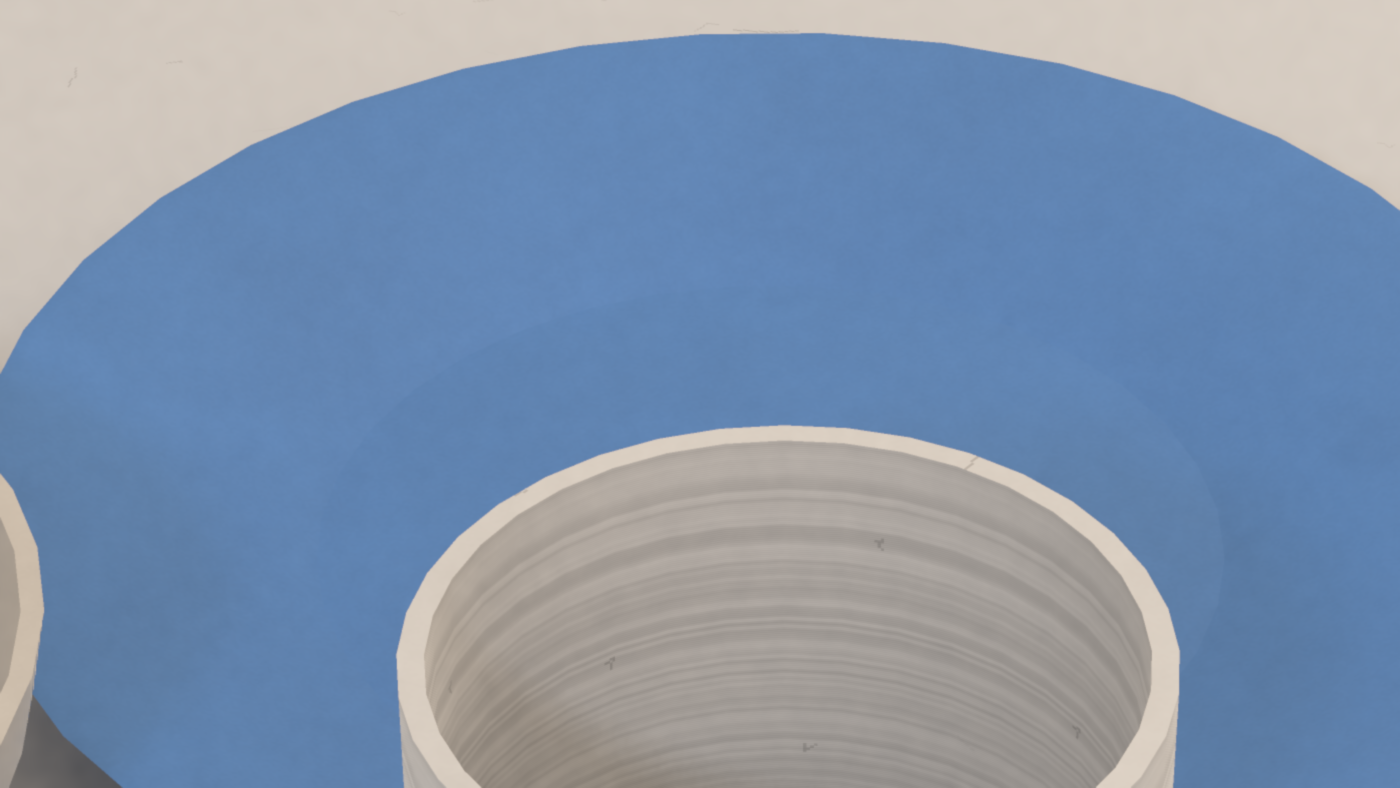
The camera is separated from the point at x=1215, y=306 by 74.0 cm.
The point at x=1080, y=498 lies at roughly 71.0 cm from the camera.
The distance separating the point at x=1215, y=306 and the point at x=678, y=397 is roughly 8.7 cm.
The straight-line distance between the point at x=1080, y=498 and the point at x=330, y=181 is 13.9 cm.
The estimated depth of the point at x=330, y=181 from the camera is 76.0 cm.
